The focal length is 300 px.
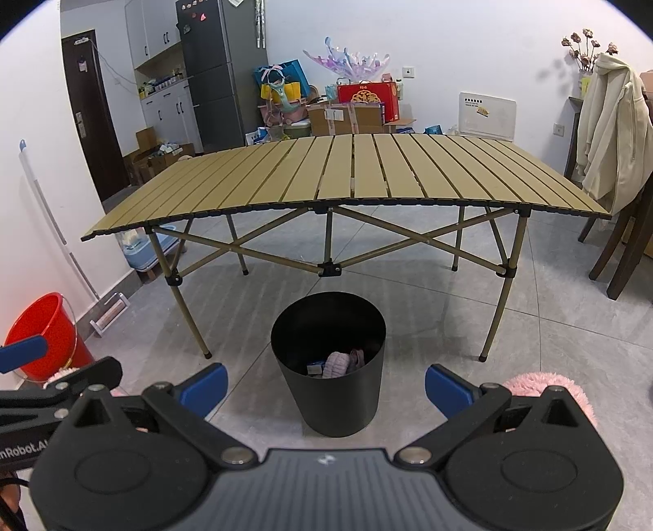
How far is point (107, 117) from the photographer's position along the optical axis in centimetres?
231.1

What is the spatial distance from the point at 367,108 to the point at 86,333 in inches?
76.14

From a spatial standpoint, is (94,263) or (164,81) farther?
(164,81)

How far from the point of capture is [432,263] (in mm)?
1141

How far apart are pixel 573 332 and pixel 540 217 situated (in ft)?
2.953

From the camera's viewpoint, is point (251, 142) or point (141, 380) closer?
point (141, 380)

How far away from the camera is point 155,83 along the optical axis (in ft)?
8.032

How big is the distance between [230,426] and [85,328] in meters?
0.861

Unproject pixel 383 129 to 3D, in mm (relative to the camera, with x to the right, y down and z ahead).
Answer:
(348, -1045, 1686)

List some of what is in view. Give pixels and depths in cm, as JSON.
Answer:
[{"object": "table", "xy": [347, 176], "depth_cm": 55.4}]

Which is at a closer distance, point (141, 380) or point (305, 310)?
point (305, 310)

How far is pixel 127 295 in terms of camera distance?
117.7cm

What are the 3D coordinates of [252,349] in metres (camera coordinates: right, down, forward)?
(-0.236, 0.167, 0.907)

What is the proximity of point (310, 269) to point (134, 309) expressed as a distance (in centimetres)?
93.5

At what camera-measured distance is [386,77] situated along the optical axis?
1863mm

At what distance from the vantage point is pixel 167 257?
141.8 centimetres

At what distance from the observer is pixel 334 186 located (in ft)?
1.697

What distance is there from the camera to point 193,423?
6.7cm
